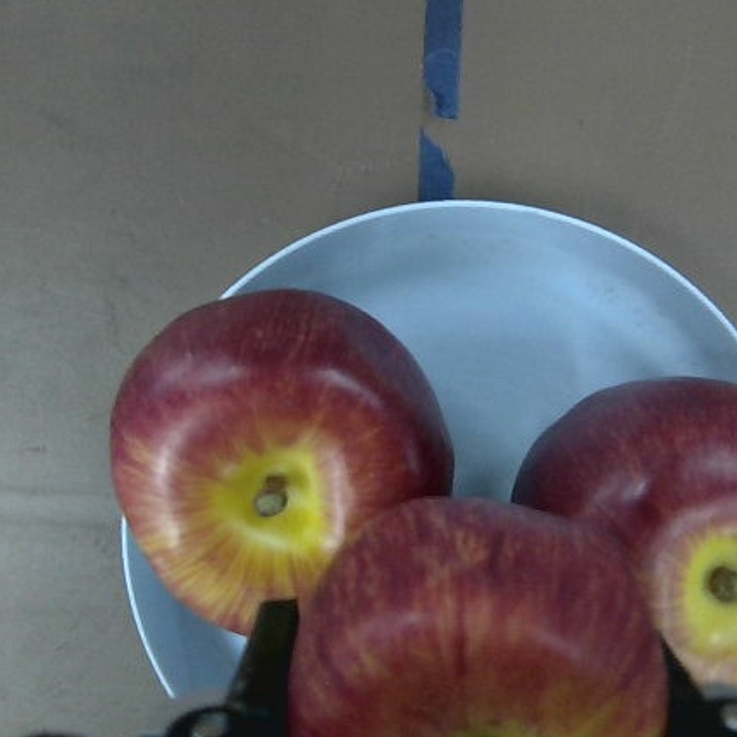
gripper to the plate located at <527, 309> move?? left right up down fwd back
2.7 centimeters to the right, 6.2 centimeters up and 6.8 centimeters forward

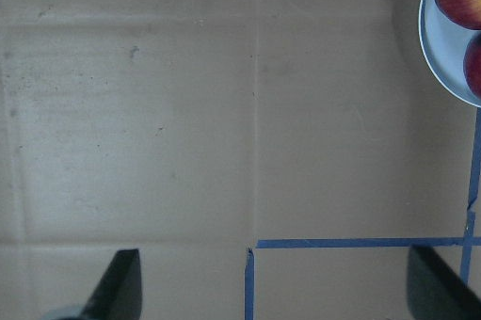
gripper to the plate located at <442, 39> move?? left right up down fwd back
18.7 centimeters to the right, 8.7 centimeters up and 28.1 centimeters forward

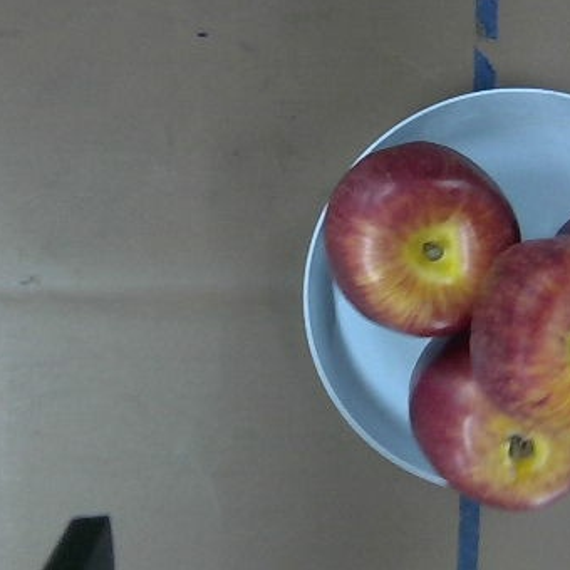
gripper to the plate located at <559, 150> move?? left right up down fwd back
10.8 centimeters to the right, 8.1 centimeters up and 19.9 centimeters forward

